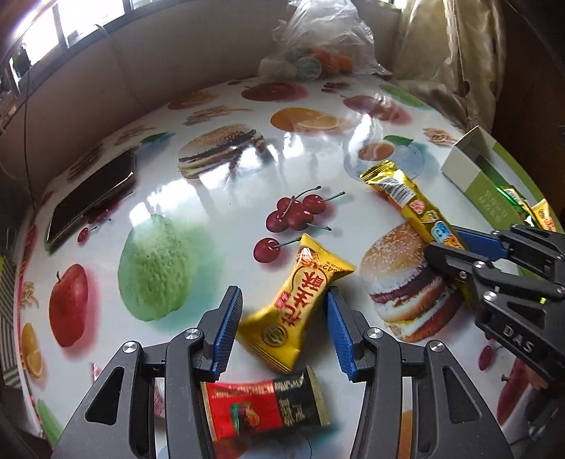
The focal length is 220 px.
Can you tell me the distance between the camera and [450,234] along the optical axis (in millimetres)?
118

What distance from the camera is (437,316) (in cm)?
11.3

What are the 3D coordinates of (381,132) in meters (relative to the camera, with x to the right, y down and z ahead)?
(0.118, -0.123, 0.214)

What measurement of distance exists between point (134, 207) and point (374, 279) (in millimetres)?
214

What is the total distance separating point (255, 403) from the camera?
87mm

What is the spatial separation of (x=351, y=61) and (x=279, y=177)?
316 millimetres

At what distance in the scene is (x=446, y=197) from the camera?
0.164 m

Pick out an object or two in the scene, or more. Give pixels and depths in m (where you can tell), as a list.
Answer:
- phone (92, 198)
- yellow snack packet (300, 307): 0.107 m

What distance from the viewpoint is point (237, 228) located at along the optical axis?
0.154 metres

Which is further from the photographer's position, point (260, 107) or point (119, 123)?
point (119, 123)

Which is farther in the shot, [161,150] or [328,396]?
[161,150]

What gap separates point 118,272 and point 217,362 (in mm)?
133

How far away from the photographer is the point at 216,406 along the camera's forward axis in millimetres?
88

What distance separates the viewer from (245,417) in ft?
0.272

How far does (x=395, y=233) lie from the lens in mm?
147

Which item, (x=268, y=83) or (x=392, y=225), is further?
(x=268, y=83)

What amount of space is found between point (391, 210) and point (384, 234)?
0.025m

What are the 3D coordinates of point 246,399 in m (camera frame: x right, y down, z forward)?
(-0.018, 0.084, 0.089)
